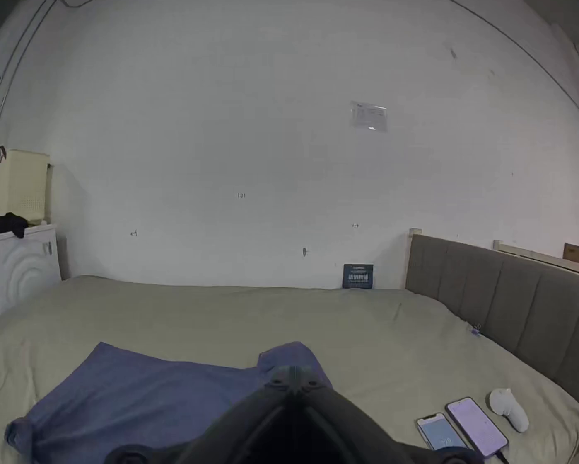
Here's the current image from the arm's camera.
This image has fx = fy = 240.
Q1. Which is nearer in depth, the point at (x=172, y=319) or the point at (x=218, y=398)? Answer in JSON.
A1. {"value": "point at (x=218, y=398)"}

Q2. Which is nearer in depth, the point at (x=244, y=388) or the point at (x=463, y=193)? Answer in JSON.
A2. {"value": "point at (x=244, y=388)"}

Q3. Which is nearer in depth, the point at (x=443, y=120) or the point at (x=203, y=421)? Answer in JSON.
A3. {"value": "point at (x=203, y=421)"}

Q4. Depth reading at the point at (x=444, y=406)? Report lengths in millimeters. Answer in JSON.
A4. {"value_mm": 327}

